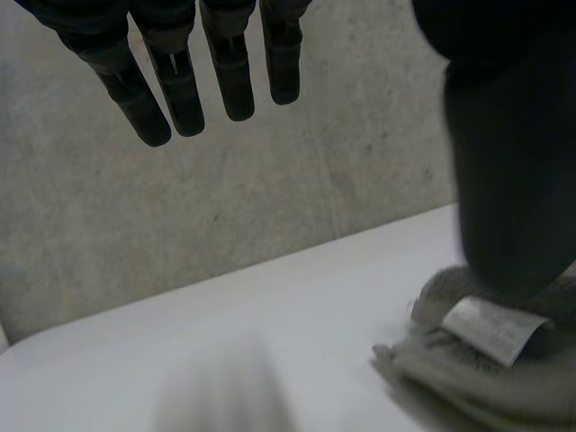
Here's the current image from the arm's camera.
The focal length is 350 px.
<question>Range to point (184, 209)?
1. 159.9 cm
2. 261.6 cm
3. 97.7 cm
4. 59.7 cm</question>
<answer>4.</answer>
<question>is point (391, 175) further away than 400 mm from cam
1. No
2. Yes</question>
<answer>2.</answer>
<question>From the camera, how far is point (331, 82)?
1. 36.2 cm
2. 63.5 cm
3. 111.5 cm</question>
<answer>2.</answer>
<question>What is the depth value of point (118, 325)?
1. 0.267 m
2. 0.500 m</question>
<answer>2.</answer>
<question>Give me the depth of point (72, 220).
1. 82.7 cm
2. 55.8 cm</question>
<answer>2.</answer>
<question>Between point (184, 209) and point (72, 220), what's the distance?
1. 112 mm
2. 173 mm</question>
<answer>2.</answer>
